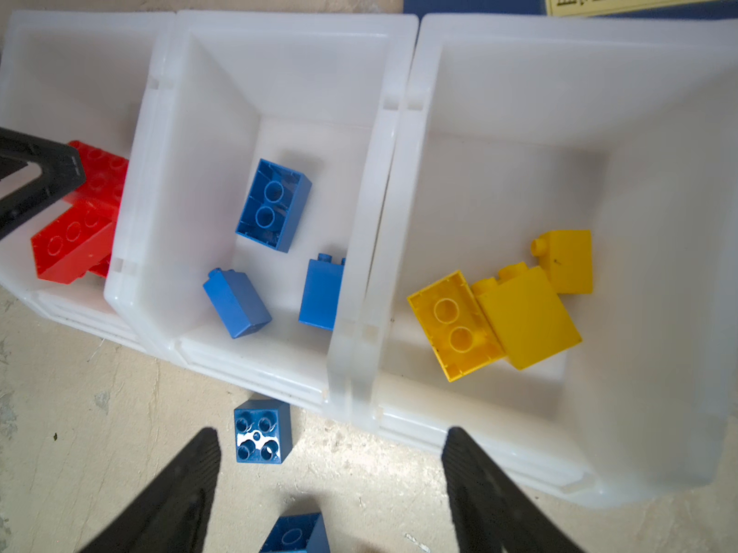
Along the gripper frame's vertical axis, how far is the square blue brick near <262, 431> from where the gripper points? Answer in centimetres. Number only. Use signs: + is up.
-8.5
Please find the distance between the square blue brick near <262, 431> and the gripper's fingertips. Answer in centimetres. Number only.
11.9
